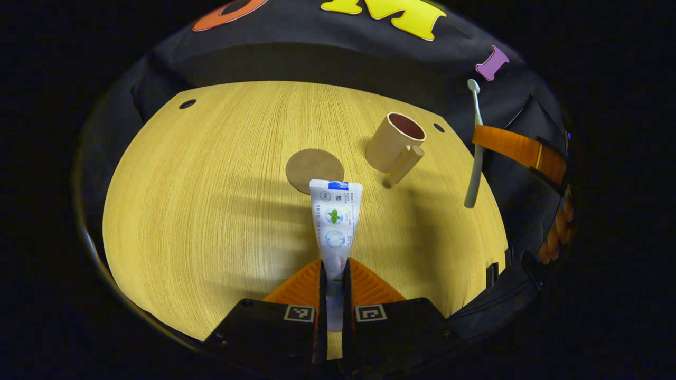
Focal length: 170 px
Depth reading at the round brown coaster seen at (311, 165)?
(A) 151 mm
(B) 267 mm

B

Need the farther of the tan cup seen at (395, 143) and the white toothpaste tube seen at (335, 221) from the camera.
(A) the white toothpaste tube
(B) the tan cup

B

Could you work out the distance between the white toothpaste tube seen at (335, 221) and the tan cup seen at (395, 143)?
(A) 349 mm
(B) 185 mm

B

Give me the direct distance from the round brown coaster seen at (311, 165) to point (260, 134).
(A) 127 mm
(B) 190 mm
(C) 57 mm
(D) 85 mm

A

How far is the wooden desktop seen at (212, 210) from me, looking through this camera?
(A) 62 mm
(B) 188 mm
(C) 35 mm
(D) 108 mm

B

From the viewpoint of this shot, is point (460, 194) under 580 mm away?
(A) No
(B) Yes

B

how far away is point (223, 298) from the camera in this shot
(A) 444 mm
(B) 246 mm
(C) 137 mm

C

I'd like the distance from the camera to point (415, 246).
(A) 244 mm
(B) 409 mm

A

